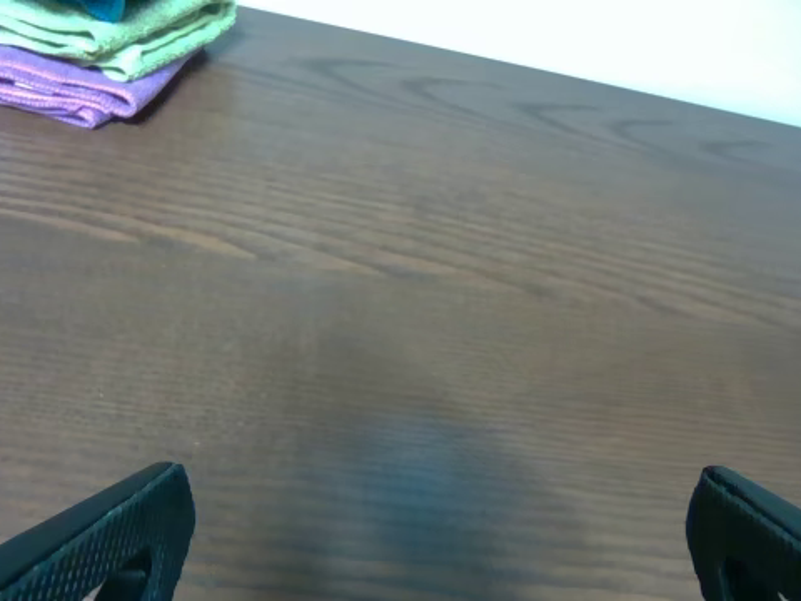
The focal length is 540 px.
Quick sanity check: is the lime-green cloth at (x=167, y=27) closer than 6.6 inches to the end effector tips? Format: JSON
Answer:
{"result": false}
